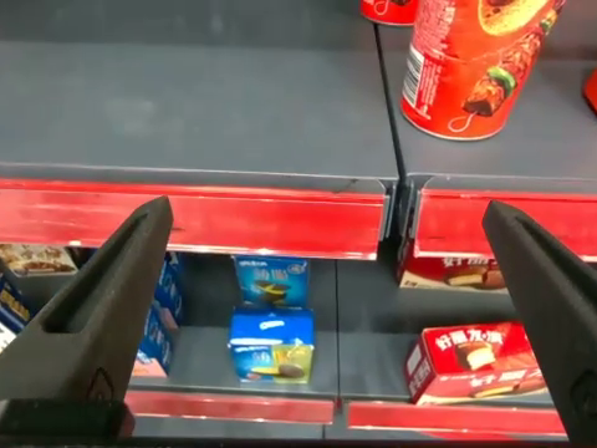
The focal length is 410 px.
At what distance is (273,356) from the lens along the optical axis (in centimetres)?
48.0

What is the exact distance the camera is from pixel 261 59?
0.986 ft

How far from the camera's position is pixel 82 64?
298 mm

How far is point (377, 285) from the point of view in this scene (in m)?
0.643

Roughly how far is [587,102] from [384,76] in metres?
0.133

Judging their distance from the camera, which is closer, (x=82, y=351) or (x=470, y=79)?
(x=82, y=351)

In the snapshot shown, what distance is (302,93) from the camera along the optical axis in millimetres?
272

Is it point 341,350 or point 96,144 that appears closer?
point 96,144

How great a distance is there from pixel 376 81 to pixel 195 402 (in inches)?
18.65

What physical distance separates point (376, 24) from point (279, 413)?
19.29 inches

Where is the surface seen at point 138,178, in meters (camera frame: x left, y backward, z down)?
(0.089, -0.227, -0.025)

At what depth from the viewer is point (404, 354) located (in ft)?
1.897

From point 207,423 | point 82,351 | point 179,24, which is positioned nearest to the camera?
point 82,351

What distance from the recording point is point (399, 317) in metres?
0.610

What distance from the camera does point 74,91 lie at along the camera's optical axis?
276 mm

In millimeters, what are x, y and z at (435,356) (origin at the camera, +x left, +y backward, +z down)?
(-160, -469, 154)

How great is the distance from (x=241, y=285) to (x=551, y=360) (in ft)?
1.673

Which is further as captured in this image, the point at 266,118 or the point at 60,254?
the point at 60,254

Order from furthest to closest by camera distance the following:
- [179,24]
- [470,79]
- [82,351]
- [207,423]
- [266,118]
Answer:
[207,423]
[179,24]
[266,118]
[470,79]
[82,351]

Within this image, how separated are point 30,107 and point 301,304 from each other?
427mm

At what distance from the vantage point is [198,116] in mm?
258

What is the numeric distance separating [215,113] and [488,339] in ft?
1.334

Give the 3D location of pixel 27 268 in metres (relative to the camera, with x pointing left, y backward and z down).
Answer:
(0.427, -0.641, 0.070)
